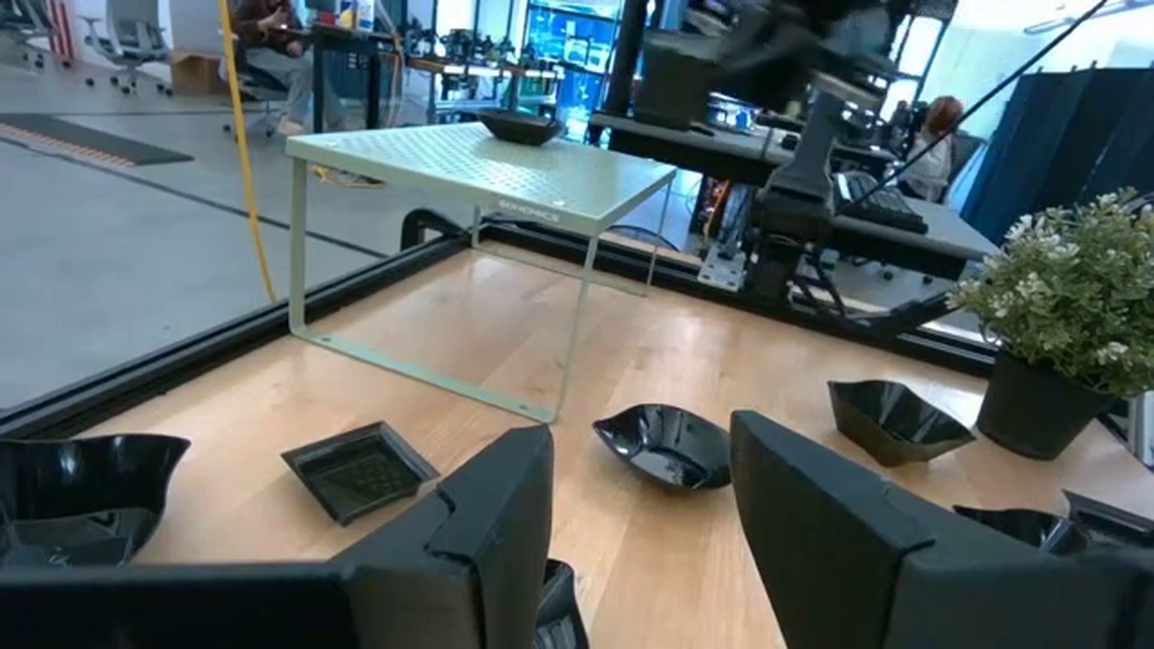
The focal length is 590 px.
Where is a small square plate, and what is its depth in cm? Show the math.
Pixel: (363, 469)
Opposite edges: (311, 490), (408, 447)
Size in the image = √((408 - 311)² + (490 - 447)²) = 106 px
Actual size ≈ 5.7 cm
Depth = focal length · actual size / size in the image = 590 · 5.7 / 106 = 31.7 cm
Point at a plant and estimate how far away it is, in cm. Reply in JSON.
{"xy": [1059, 296], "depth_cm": 42.4}
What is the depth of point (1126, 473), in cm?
50.6
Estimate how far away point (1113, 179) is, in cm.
324.5
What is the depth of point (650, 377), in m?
0.51
